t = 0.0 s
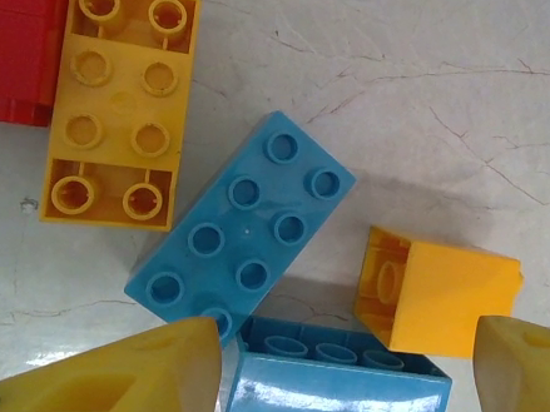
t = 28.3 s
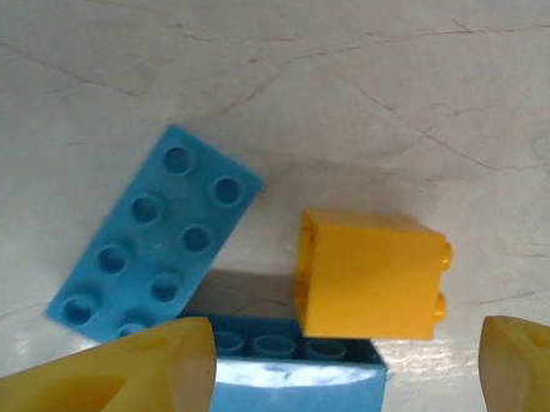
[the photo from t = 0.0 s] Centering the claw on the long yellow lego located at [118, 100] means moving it 2.3 in left and 1.2 in up.
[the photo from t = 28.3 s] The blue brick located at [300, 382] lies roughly 2.1 in from the fingertips.
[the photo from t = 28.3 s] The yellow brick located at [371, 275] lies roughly 1.8 in from the fingertips.
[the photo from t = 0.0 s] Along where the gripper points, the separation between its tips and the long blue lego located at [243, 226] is 1.8 in.
